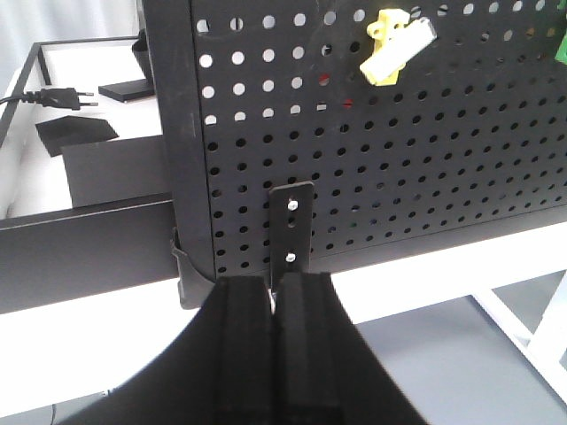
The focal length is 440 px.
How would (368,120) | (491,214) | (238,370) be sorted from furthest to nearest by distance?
(491,214) → (368,120) → (238,370)

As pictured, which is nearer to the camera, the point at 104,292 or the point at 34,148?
the point at 104,292

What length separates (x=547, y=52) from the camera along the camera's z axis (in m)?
0.269

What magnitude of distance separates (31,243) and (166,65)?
15.4cm

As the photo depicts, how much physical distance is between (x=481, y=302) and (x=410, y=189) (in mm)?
1280

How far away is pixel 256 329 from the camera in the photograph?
0.269 ft

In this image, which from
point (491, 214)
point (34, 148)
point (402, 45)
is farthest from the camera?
point (34, 148)

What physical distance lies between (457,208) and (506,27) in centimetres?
13.4

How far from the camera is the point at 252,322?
84mm

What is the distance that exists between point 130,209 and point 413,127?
18.7 centimetres

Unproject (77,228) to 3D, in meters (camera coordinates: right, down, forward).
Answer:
(-0.125, 0.023, 0.281)

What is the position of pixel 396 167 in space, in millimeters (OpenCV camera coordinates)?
(81, -17, 287)

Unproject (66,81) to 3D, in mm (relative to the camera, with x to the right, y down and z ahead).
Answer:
(-275, -151, 588)

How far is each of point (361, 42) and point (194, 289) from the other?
0.187 m

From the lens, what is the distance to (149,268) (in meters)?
0.317

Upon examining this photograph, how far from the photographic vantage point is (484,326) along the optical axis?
134.2 centimetres

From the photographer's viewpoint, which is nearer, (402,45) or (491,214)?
(402,45)

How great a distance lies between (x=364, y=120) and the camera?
0.259m

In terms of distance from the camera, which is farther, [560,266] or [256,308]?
[560,266]

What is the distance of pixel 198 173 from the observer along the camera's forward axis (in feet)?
0.807

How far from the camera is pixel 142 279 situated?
12.64 inches

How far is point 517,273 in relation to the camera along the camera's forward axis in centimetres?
36.3

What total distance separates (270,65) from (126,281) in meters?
0.191
